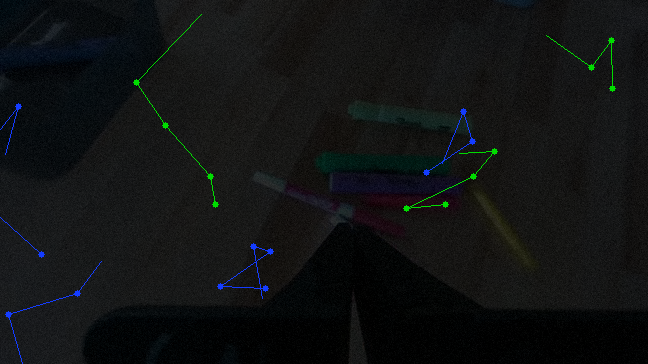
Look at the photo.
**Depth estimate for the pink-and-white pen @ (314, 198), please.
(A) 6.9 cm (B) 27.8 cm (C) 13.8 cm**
B

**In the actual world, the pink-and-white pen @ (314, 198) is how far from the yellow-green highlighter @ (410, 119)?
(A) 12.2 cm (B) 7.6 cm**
A

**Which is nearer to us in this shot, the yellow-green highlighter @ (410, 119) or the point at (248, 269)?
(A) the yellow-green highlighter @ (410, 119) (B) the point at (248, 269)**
B

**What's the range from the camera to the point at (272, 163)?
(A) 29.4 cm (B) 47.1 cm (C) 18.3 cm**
A

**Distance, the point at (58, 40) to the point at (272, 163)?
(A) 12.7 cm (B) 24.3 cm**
B

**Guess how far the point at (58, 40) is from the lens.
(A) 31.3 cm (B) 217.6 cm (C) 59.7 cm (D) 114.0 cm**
A

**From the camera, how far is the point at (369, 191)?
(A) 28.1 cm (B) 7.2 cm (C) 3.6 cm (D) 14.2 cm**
A

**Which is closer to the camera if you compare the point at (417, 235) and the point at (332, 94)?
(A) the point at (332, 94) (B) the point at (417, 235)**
B

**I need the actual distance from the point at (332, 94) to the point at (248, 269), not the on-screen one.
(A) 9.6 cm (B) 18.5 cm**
B

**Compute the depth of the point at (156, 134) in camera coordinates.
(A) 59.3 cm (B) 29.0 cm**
B

